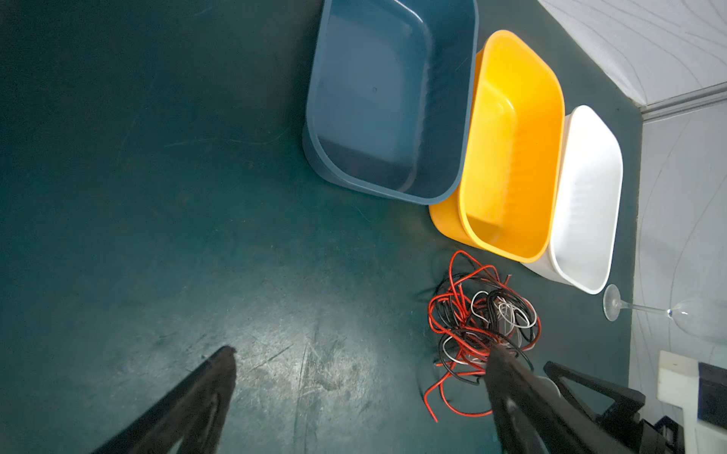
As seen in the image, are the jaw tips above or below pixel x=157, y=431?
above
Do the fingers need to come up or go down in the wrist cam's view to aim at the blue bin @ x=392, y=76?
up
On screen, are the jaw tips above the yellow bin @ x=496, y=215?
no
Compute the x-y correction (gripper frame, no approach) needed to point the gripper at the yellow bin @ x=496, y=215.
19.8 cm to the right, 7.2 cm down
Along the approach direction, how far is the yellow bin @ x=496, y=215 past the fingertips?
approx. 27.0 cm
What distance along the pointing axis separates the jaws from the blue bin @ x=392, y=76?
approx. 27.3 cm
